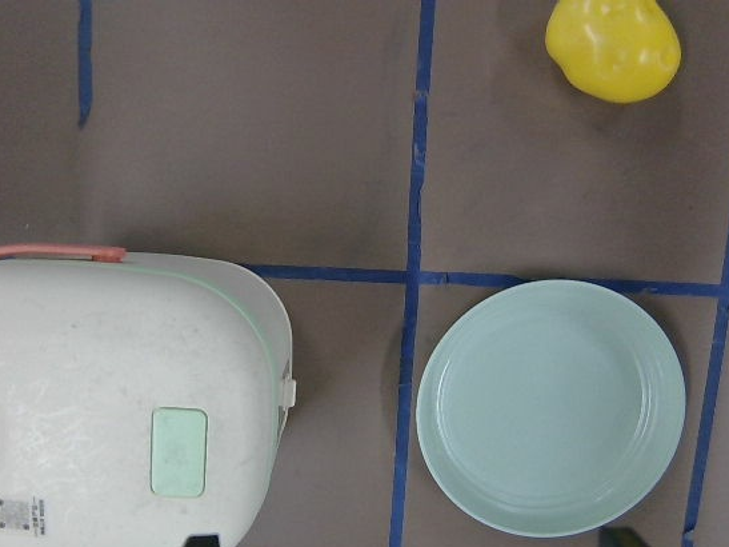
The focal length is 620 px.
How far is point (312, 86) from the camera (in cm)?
45.1
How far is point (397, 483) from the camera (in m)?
0.50
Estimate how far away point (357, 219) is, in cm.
46.7
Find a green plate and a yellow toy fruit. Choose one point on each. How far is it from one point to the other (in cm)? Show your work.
Green plate: pixel (551, 403), depth ≈ 48.3 cm
Yellow toy fruit: pixel (616, 47), depth ≈ 40.1 cm
Offset in the image plane ≈ 24.3 cm
Depth offset = 48.3 − 40.1 = 8.2 cm
Distance = √(offset in the image plane² + depth offset²) = √(24.3² + 8.2²) = 25.6 cm
